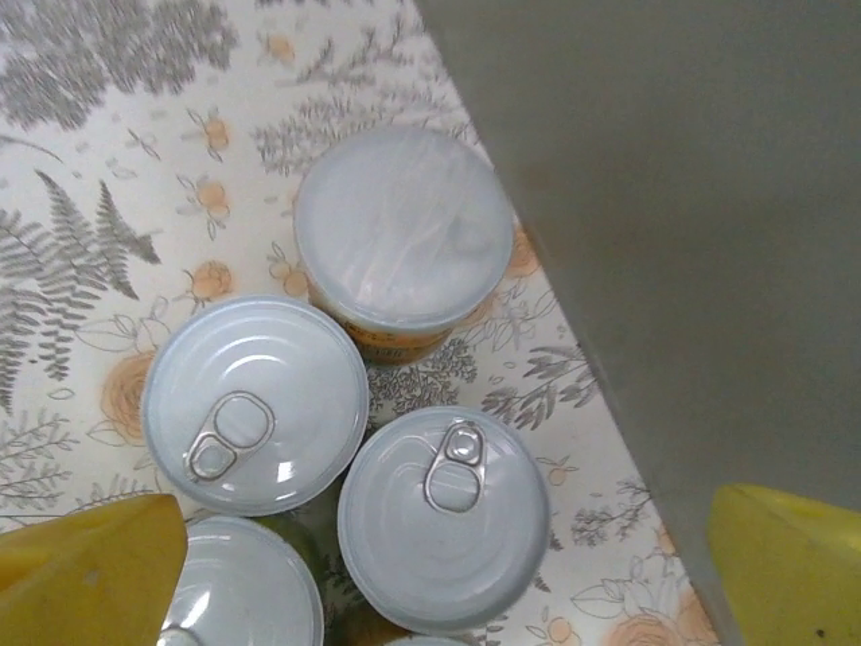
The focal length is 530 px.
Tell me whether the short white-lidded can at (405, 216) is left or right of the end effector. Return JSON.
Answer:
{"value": "left"}
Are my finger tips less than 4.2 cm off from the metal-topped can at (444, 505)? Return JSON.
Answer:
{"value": false}
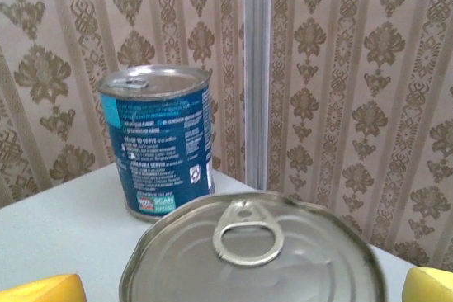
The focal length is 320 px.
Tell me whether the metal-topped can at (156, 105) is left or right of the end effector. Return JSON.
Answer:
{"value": "left"}
